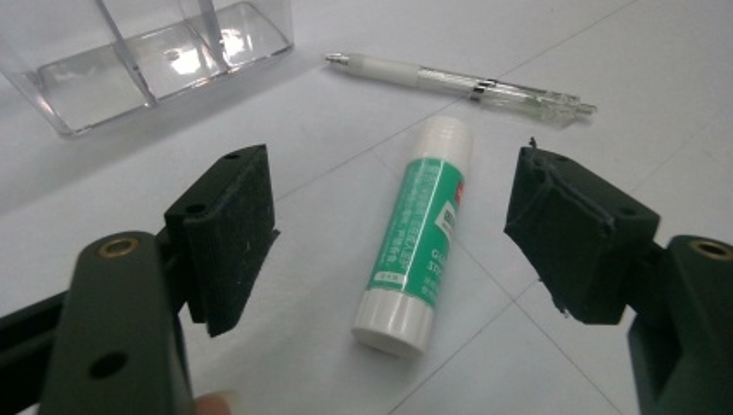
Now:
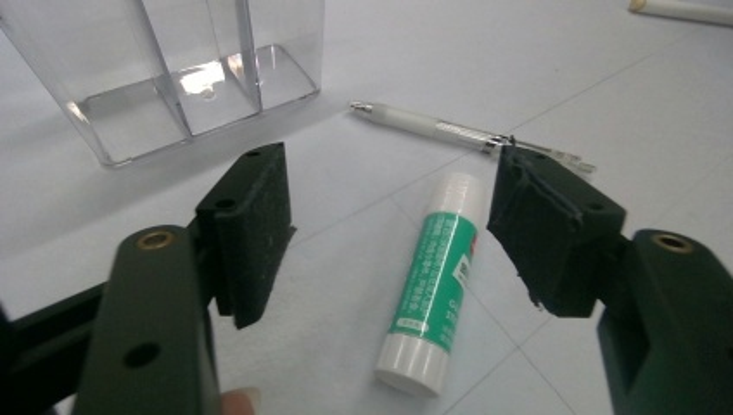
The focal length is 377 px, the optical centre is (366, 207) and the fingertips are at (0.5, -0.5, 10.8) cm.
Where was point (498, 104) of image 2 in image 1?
[488, 48]
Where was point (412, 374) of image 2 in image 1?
[391, 331]
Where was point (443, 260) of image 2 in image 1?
[426, 209]
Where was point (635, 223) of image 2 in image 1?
[642, 164]
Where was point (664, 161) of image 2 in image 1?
[674, 98]
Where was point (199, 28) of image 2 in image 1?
out of view
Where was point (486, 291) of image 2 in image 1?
[477, 243]
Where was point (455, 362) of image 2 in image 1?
[442, 317]
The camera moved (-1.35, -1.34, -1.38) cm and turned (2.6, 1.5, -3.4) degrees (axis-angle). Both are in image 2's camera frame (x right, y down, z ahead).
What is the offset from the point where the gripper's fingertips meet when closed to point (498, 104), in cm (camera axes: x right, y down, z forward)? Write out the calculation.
Match in image 1: (488, 48)
Lens distortion: small
Corrected for the turn = (488, 48) rotated by (-2.6, -1.5, 3.4) degrees = (484, 76)
Shift in y = 76 - 104 = -28 px
Pixels from centre = 76 - 207 = -131 px
Depth = (focal length * move down - pixels from centre * move ahead) / shift = (377 * (-1.34) - (-131) * (-1.38)) / (-28) = (-505.18 - 180.78) / (-28) = -685.96 / (-28) = 24.5 cm
Right of the camera = (x - centre x) * depth / focal length = (498 - 366) * 24.5 / 377 = 8.6 cm
Down from the camera = (y - centre y) * depth / focal length = (104 - 207) * 24.5 / 377 = -6.7 cm
From the fingertips = (right, down, depth) - fingertips = (8.6, -6.7, 24.5) - (0.5, -0.5, 10.8) = (8.1, -6.2, 13.7) cm
Would the fingertips close on that exact spot? no
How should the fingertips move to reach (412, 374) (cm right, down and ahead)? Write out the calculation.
Match in image 1: (391, 331)
Lens distortion: small
Corrected for the turn = (391, 331) rotated by (-2.6, -1.5, 3.4) degrees = (373, 351)
Shift in x = 373 - 412 = -39 px
Pixels from centre = 373 - 366 = 7 px
Depth = (focal length * move right - pixels from centre * move ahead) / shift = (377 * (-1.35) - 7 * (-1.38)) / (-39) = (-508.95 - (-9.66)) / (-39) = -499.29 / (-39) = 12.8 cm
Right of the camera = (x - centre x) * depth / focal length = (412 - 366) * 12.8 / 377 = 1.6 cm
Down from the camera = (y - centre y) * depth / focal length = (374 - 207) * 12.8 / 377 = 5.7 cm
From the fingertips = (right, down, depth) - fingertips = (1.6, 5.7, 12.8) - (0.5, -0.5, 10.8) = (1.1, 6.2, 2.0) cm
Would the fingertips close on that exact spot? no
